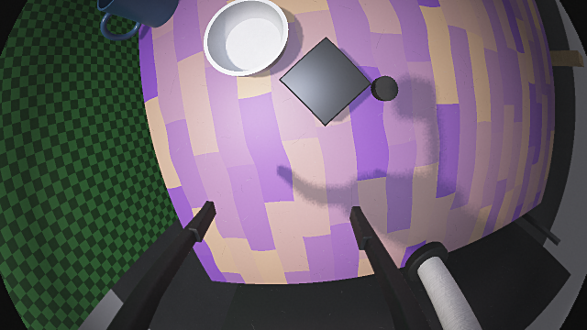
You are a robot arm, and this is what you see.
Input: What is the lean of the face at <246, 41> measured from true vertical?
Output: about 90 deg
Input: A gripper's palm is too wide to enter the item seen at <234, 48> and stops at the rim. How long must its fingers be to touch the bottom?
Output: about 3.4 cm
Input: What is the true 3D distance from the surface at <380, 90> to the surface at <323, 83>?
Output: about 8.0 cm
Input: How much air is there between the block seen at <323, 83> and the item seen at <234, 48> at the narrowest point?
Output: about 2.1 cm
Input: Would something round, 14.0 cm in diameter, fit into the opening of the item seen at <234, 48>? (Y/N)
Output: N
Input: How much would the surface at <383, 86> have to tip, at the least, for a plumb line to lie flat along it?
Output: about 90 deg
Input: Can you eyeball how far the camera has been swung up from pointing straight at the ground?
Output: about 18 deg
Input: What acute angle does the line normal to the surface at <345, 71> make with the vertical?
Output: about 0 deg
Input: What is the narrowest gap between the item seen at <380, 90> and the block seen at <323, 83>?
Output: about 1.8 cm
